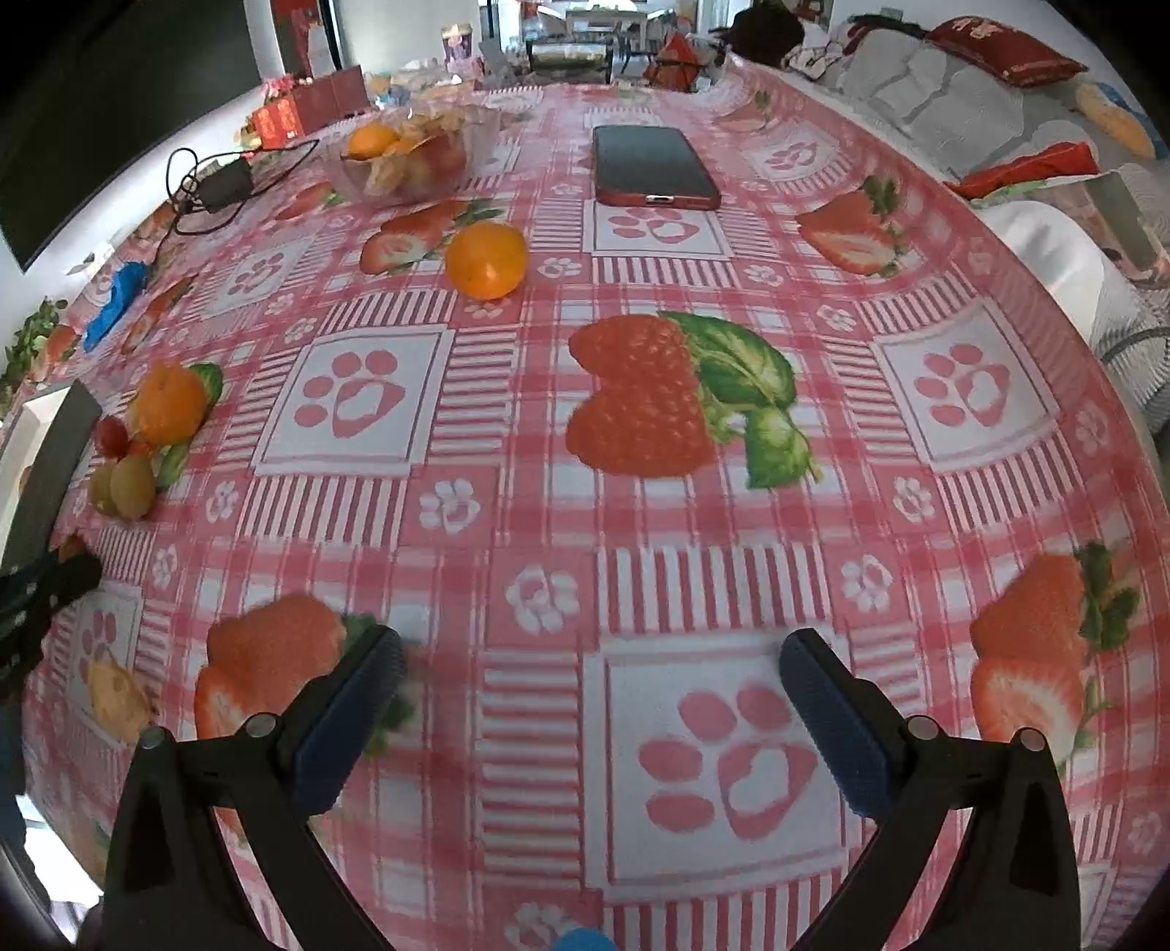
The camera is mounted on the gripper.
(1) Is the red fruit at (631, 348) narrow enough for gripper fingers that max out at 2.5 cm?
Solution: Nope
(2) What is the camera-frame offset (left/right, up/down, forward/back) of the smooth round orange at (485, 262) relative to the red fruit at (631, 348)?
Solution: Left by 5.6 cm / up by 3.7 cm / back by 0.5 cm
